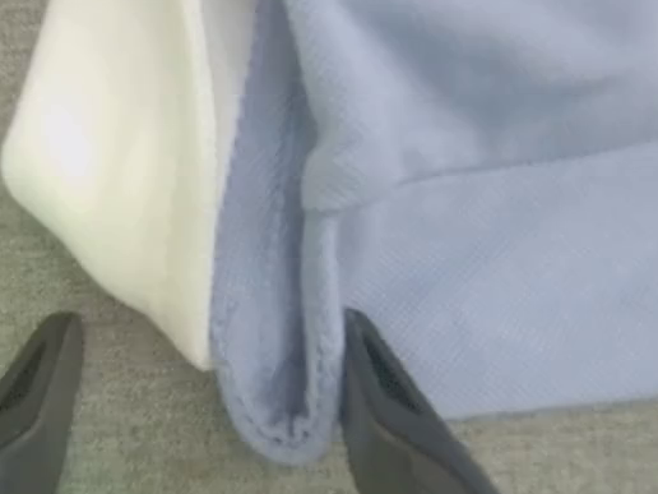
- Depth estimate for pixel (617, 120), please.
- In camera coordinates, pixel (617, 120) has a depth of 0.118m.
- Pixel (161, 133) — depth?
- From the viewpoint of this photo, pixel (161, 133) is 0.096m away.
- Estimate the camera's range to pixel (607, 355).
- The camera depth at pixel (607, 355) is 0.118m.
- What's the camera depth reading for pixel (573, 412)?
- The range from the camera to pixel (573, 412) is 0.116m.
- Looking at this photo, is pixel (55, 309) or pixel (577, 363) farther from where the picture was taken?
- Between pixel (55, 309) and pixel (577, 363), the object deeper in the scene is pixel (577, 363).
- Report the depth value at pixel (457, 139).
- Pixel (457, 139) appears at a camera distance of 0.112m.
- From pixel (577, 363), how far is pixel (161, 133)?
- Straight-line distance, pixel (577, 363) to pixel (161, 133): 0.080m.
